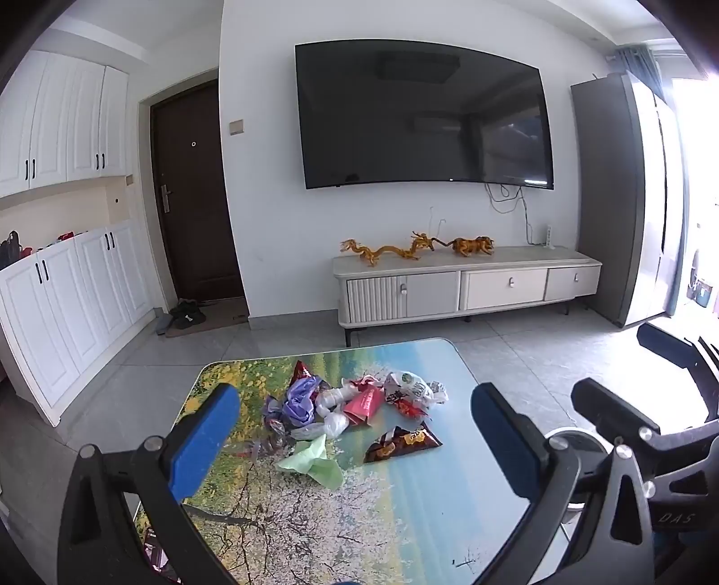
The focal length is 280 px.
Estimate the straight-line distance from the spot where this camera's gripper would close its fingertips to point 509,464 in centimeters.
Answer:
8.1

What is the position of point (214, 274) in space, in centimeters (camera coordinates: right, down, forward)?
(-124.9, -25.5, 221.0)

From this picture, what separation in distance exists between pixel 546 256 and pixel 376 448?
5.391 ft

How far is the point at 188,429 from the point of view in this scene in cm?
7.2

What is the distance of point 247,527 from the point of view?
24.5 cm

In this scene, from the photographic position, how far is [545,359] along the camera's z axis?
114.7cm

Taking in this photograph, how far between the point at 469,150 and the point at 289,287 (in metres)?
1.33

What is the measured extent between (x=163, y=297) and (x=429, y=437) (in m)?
2.49

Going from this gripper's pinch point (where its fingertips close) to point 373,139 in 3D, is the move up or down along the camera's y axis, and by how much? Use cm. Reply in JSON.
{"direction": "up", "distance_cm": 88.1}

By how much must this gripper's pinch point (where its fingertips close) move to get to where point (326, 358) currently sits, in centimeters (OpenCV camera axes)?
(-6.3, 8.5, 45.9)

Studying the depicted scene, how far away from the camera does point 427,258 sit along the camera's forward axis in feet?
4.63

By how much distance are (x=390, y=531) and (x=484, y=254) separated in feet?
4.85

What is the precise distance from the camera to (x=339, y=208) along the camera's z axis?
1440mm

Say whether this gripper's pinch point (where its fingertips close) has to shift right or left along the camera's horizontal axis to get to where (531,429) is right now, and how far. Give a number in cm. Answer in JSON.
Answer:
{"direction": "right", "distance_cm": 5.8}

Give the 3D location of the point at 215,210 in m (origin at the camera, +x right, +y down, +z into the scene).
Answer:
(-1.171, -0.767, 1.994)

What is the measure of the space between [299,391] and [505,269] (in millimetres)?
1329

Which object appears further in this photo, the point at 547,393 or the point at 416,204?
the point at 416,204

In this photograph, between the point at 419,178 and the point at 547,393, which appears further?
the point at 419,178

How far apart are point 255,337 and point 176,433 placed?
1.68 m

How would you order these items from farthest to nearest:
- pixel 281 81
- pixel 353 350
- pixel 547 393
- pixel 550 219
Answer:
pixel 550 219 → pixel 281 81 → pixel 547 393 → pixel 353 350

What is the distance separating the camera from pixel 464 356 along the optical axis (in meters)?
1.28

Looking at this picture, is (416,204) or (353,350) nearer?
(353,350)

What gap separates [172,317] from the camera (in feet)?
6.25

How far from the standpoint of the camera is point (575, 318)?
1458 mm

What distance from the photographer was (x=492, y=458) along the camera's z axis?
313mm

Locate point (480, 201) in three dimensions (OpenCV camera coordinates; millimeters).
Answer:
(753, -613, 1474)

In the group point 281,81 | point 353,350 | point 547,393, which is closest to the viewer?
point 353,350
